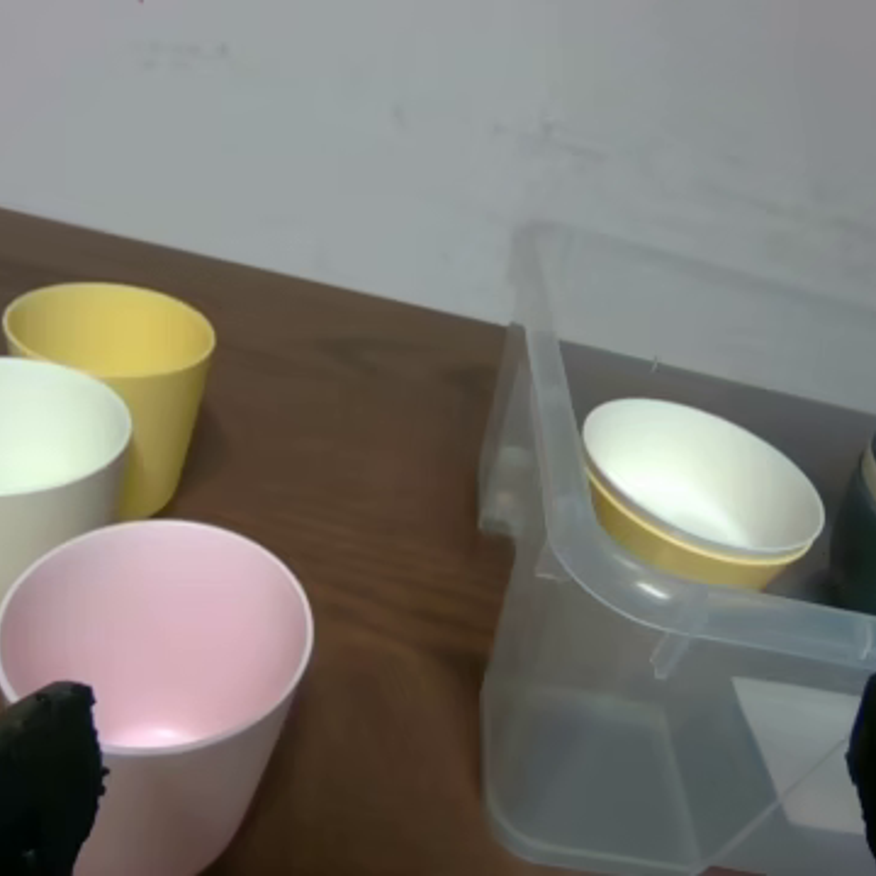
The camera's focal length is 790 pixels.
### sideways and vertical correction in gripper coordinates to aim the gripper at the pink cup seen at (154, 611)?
left 9.2 cm and down 7.9 cm

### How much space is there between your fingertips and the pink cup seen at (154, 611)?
17.0 cm

